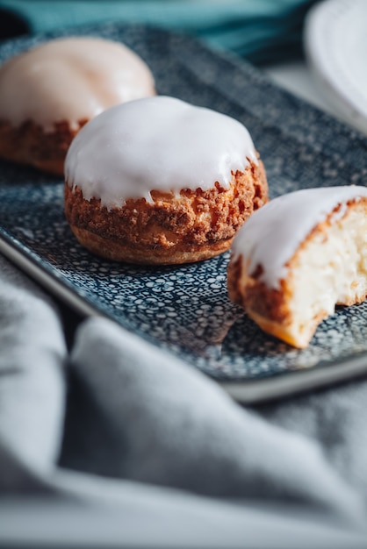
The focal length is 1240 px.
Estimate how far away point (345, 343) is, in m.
0.38
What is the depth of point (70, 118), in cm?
49.9
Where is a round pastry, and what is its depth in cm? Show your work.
Location: (161, 182)
Edges: (65, 191), (263, 172)
Size in pixels = sqrt((263 - 65)**2 + (191 - 172)**2) = 199 px
Actual size ~ 6.9 cm
Distance from the camera = focal length * actual size / size in pixels = 1240 * 6.9 / 199 = 43.0 cm
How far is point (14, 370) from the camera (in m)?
0.35
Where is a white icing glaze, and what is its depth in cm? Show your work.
Location: (156, 151)
Edges: (65, 161), (251, 140)
Size in pixels = sqrt((251 - 65)**2 + (161 - 140)**2) = 187 px
Actual size ~ 6.4 cm
Distance from the camera = focal length * actual size / size in pixels = 1240 * 6.4 / 187 = 42.4 cm
